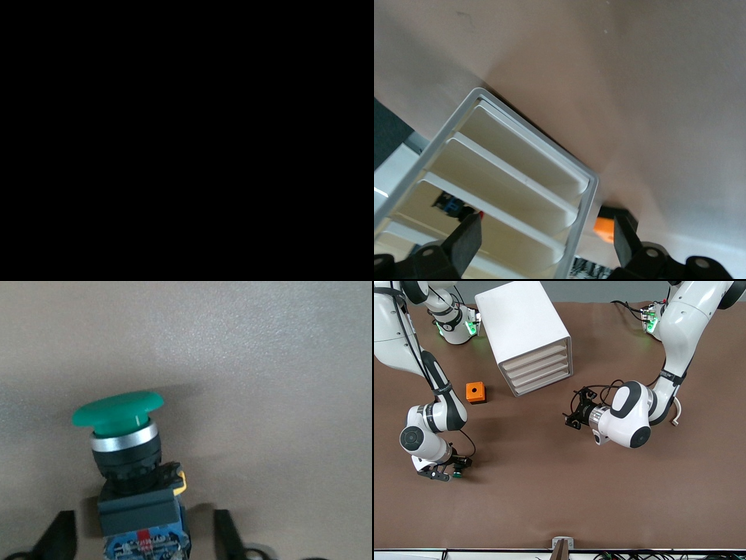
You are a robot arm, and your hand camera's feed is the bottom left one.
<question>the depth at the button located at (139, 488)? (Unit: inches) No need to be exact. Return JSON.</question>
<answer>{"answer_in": 5}</answer>
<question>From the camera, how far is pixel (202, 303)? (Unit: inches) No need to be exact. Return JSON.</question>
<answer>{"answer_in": 6}</answer>
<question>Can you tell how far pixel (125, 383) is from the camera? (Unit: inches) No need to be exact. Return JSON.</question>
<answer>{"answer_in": 6}</answer>
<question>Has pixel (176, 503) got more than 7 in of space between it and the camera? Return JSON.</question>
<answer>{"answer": false}</answer>
